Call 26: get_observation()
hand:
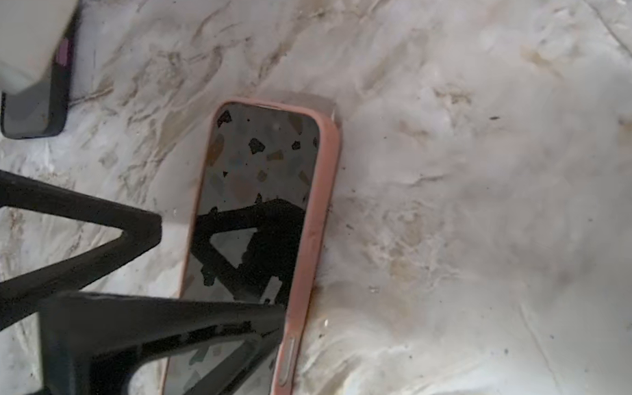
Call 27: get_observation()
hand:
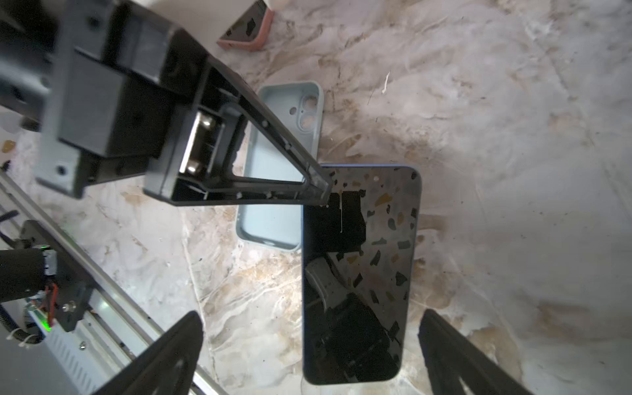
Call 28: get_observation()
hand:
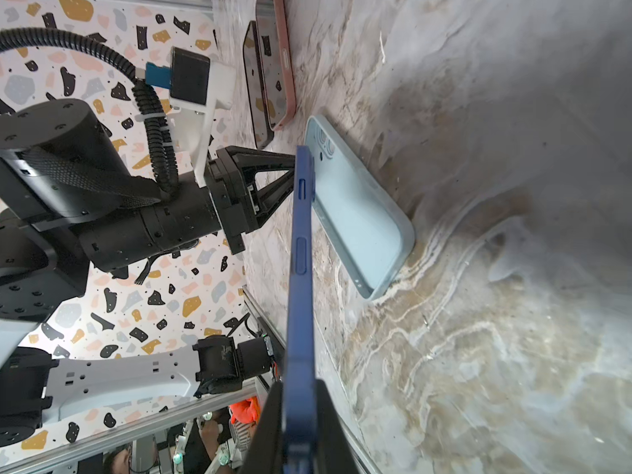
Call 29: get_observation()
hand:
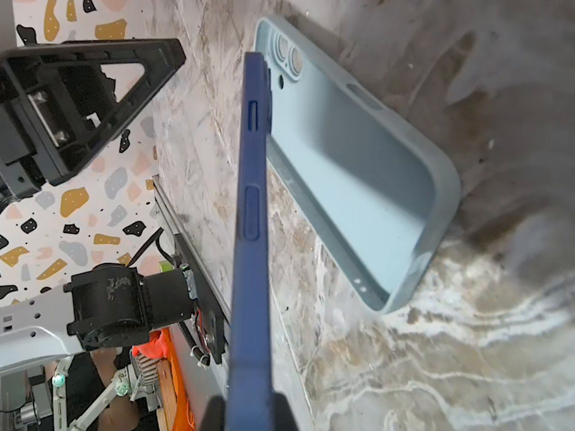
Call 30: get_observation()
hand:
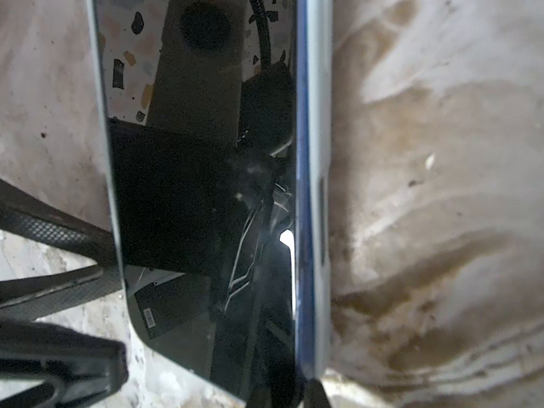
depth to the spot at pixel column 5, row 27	15 cm
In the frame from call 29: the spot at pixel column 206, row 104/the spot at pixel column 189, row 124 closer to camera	The spot at pixel column 206, row 104
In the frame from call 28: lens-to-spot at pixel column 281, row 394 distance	8 cm
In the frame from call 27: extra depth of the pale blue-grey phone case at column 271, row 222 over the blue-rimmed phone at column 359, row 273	7 cm
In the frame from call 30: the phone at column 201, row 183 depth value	11 cm
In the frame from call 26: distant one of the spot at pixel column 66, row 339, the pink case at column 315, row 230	The pink case at column 315, row 230
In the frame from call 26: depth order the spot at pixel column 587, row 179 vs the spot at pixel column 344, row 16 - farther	The spot at pixel column 344, row 16
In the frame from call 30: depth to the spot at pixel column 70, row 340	10 cm
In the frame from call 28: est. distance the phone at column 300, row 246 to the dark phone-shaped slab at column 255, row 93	36 cm
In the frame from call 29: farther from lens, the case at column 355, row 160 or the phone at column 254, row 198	The case
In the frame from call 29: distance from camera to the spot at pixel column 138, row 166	77 cm
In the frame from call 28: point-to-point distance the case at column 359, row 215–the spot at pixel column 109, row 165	18 cm
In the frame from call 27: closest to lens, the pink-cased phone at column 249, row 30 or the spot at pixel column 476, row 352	The spot at pixel column 476, row 352
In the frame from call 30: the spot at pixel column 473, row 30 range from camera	7 cm
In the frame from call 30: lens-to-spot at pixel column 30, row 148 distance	16 cm
